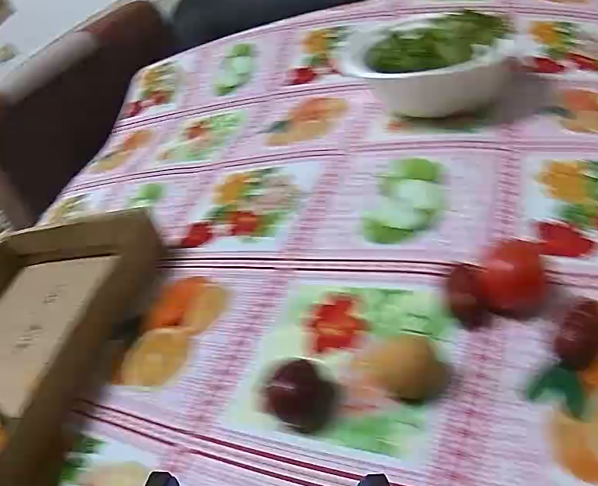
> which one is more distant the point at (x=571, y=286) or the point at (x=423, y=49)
The point at (x=423, y=49)
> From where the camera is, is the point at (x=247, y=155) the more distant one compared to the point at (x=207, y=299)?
Yes
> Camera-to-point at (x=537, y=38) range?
40.6 cm
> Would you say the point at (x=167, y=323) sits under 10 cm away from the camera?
No
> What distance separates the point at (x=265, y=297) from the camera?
27.1 cm
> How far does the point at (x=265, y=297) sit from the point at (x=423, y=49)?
24.6 cm
